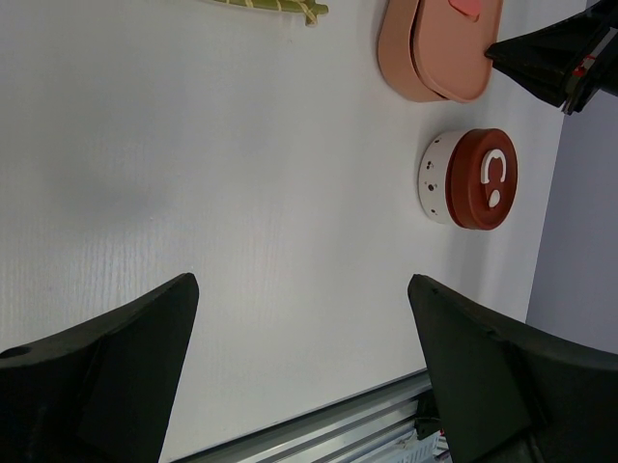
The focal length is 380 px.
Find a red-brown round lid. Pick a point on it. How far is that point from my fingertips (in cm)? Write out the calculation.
Where the fingertips would meet: pixel (305, 284), depth ≈ 14.9 cm
Red-brown round lid: pixel (484, 161), depth ≈ 40.5 cm
Forward = object depth - fingertip depth = 40.5 - 14.9 = 25.6 cm
Right of the fingertips ≈ 19.0 cm
Down from the fingertips ≈ -9.9 cm
Distance = sqrt(forward^2 + right^2 + down^2) = sqrt(25.6^2 + 19.0^2 + (-9.9)^2) = 33.4 cm
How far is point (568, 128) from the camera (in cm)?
73.3
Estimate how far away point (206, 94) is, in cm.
27.1
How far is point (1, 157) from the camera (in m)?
0.206
